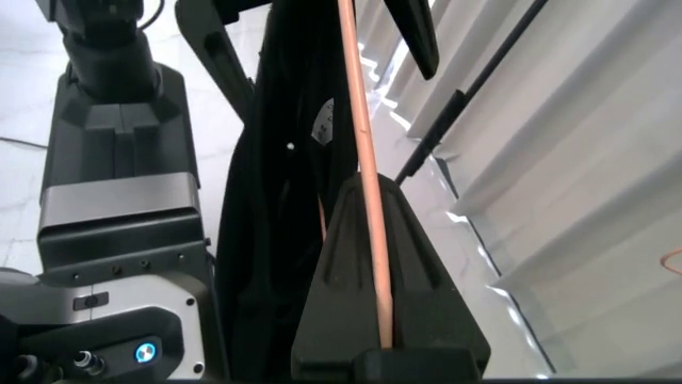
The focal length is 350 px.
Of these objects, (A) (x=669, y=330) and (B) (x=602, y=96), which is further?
(B) (x=602, y=96)

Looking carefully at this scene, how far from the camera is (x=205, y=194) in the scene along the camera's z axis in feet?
4.108

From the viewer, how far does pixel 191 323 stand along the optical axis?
0.319 metres

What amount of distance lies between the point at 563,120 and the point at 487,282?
70.8cm

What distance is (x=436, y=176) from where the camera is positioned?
1.802 metres

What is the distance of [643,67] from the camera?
980 millimetres

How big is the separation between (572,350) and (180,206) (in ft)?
4.607

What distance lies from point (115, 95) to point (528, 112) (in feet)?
4.513

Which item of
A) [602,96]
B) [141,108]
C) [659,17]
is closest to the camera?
[141,108]

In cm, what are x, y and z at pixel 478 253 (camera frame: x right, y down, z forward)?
(63.3, 27.9, 154.9)

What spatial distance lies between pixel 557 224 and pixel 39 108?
1.993m

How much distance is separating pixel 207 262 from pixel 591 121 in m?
1.270

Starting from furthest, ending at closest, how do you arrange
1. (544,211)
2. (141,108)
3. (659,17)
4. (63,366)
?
(544,211) > (659,17) > (141,108) > (63,366)

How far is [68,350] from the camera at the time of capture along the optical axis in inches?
11.48

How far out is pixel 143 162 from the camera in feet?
1.293

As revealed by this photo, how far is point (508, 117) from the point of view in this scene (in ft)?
4.762

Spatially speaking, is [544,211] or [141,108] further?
[544,211]

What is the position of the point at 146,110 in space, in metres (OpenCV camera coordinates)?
(-0.242, -0.102, 0.431)

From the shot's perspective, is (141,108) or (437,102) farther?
(437,102)

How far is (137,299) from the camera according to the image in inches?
12.62

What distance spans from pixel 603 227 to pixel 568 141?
315mm

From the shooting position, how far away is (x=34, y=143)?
3.965 feet

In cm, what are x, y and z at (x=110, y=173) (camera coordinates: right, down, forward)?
(-25.1, -2.0, 37.5)
